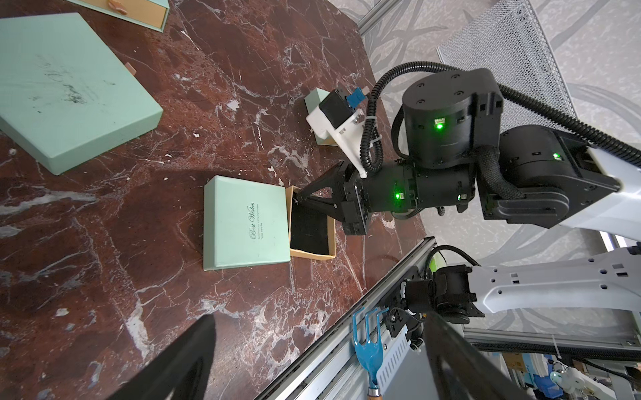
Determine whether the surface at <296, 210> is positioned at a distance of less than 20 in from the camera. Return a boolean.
true
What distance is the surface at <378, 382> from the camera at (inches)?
That's 14.8 in.
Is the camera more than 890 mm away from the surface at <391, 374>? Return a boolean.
false
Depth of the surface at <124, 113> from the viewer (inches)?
The surface at <124, 113> sits about 7.7 in away.
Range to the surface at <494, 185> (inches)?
It's roughly 7.6 in from the lens.
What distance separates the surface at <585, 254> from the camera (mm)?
About 537 mm from the camera.
